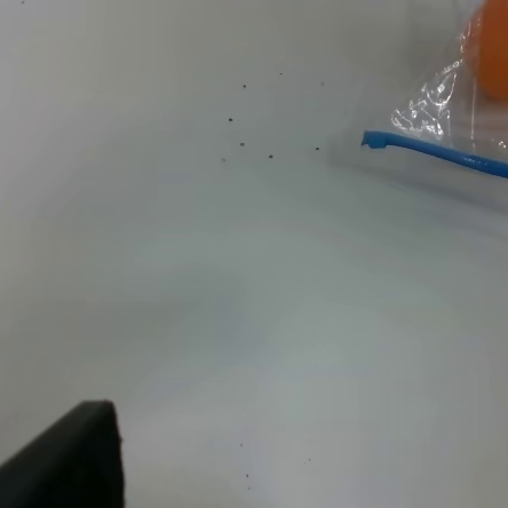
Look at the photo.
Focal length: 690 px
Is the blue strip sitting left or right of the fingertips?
Right
